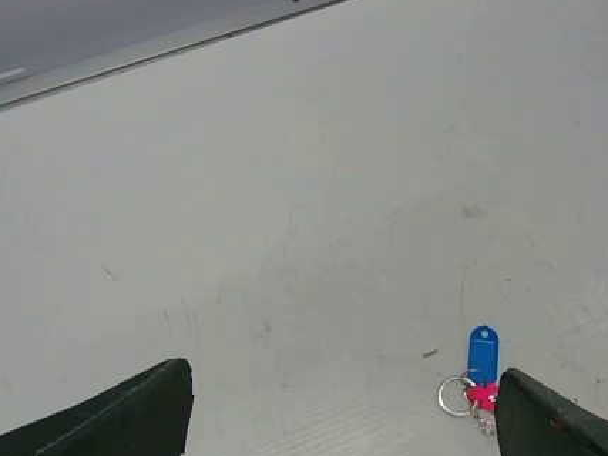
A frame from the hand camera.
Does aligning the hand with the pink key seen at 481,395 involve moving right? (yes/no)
yes
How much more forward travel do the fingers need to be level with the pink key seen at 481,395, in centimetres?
12.9 centimetres from the fingertips.
